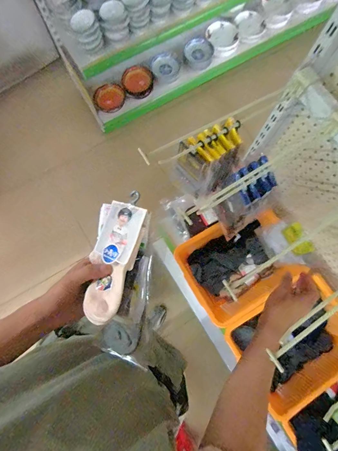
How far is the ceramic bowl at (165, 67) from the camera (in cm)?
147.9
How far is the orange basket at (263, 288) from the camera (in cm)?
83.8
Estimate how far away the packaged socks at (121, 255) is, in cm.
34.8
